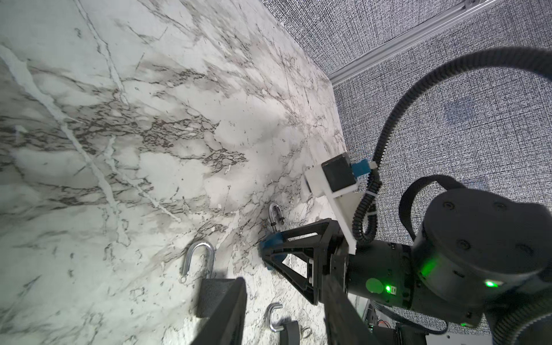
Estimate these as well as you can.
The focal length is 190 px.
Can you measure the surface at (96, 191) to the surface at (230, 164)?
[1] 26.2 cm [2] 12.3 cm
2
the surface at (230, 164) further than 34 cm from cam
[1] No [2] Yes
1
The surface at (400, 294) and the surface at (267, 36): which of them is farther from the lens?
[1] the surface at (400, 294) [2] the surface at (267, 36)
2
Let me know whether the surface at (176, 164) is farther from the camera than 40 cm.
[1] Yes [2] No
2
